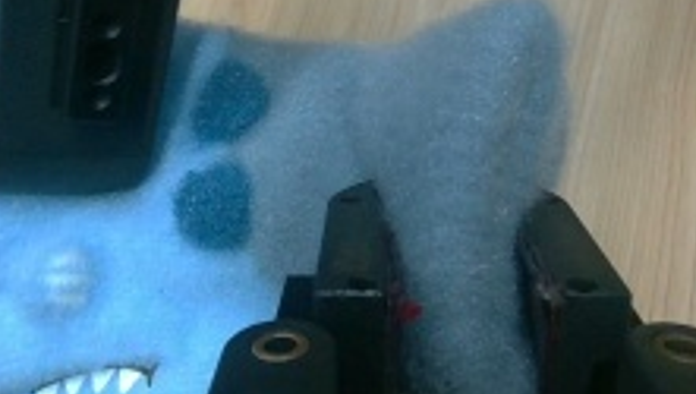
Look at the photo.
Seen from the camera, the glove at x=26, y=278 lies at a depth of 117 mm.
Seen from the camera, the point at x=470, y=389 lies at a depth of 72 mm.
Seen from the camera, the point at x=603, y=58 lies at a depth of 241 mm.
